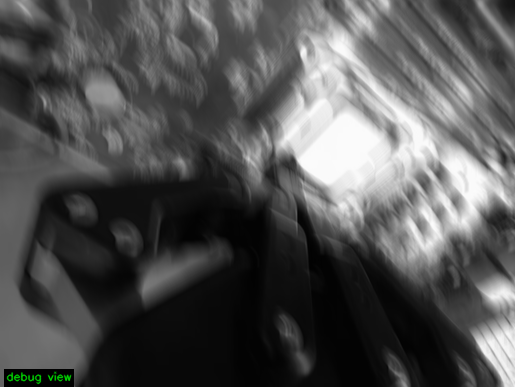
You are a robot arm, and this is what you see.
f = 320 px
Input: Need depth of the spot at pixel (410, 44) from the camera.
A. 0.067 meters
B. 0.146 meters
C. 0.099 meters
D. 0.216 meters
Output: B
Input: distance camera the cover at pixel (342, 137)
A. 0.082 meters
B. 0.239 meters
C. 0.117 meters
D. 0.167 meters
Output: D
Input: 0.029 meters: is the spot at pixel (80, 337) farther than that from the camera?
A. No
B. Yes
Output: B
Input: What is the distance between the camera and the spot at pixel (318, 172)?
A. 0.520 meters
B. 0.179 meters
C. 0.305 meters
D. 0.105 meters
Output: B
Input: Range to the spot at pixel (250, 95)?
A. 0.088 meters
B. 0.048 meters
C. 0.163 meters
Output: C
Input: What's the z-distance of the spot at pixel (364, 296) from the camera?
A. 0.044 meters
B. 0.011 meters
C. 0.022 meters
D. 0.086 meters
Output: D
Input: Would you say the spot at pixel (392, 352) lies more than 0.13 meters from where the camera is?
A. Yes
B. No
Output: B
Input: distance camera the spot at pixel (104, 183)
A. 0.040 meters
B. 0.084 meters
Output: B
